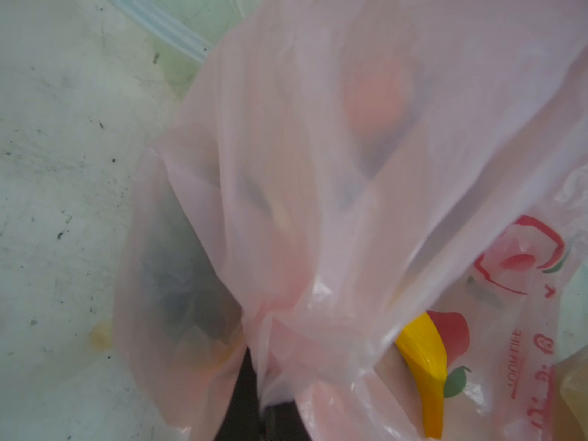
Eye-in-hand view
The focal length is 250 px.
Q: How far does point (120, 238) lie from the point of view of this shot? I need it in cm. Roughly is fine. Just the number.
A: 12
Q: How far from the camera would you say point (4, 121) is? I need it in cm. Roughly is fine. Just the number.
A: 10
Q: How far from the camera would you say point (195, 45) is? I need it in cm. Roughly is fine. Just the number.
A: 16
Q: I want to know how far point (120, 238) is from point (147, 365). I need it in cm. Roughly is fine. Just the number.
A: 6
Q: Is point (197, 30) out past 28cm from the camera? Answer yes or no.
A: no
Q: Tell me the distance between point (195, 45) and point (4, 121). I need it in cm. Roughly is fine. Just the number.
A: 11
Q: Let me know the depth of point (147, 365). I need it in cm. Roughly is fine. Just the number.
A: 12
